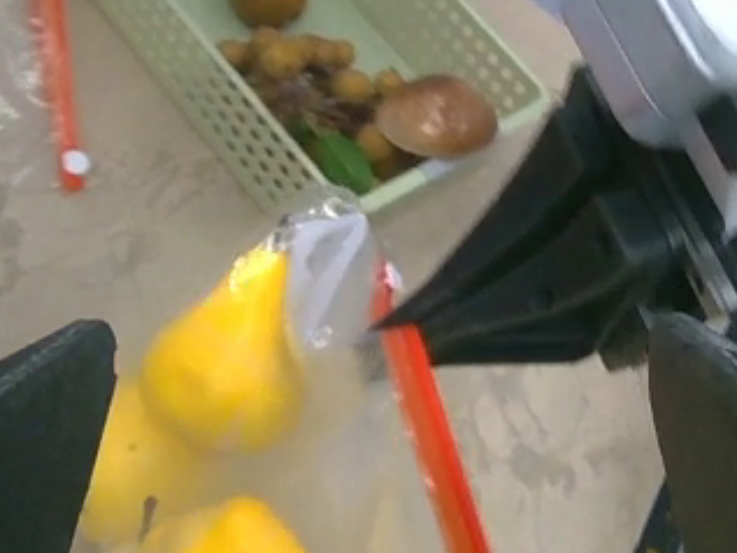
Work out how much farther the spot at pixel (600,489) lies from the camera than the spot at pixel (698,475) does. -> 18 inches.
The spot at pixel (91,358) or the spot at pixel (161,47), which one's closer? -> The spot at pixel (91,358).
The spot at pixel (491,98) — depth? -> 26 inches.
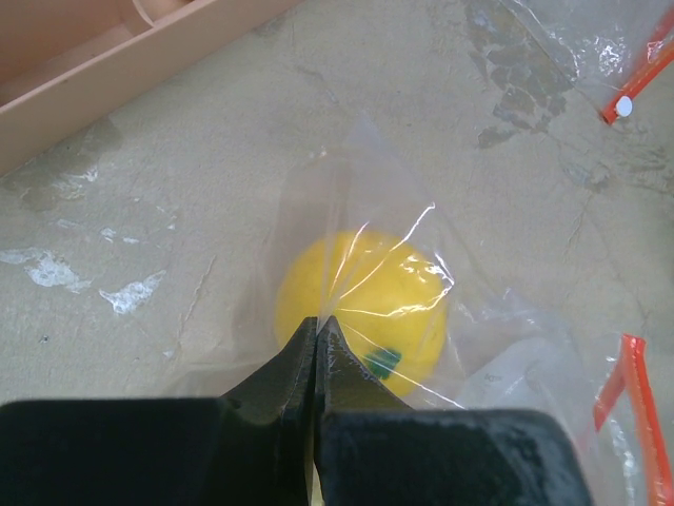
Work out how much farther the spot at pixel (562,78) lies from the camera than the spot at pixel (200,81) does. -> 3 inches.
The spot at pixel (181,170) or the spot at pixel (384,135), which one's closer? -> The spot at pixel (181,170).
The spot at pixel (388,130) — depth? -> 10 inches.
